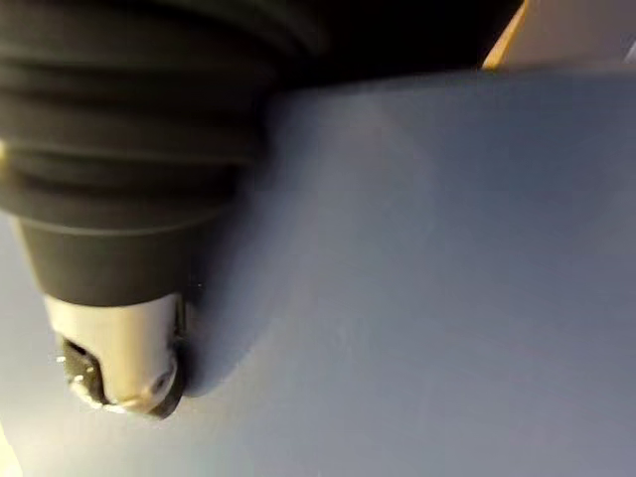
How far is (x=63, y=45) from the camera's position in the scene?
3.70 inches

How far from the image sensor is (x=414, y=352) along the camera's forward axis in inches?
5.18

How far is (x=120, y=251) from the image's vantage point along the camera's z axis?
10.9 centimetres

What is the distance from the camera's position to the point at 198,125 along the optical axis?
74mm

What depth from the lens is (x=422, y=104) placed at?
115mm

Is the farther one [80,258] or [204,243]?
[204,243]

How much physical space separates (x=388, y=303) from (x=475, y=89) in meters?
0.08

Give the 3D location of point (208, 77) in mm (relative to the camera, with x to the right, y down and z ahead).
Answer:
(-22, -37, 63)

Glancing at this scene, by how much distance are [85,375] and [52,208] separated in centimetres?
6.3

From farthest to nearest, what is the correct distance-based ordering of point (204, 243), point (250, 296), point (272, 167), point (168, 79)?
point (250, 296) → point (204, 243) → point (272, 167) → point (168, 79)

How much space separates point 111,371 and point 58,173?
7.3cm

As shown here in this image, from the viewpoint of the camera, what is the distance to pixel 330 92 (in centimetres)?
7.6

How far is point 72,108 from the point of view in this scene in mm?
103

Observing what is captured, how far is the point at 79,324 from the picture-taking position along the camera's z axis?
105mm

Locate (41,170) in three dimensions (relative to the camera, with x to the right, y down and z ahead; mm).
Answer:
(-84, -25, 92)

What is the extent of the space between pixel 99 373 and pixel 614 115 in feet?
0.70

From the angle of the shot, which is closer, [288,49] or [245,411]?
[288,49]
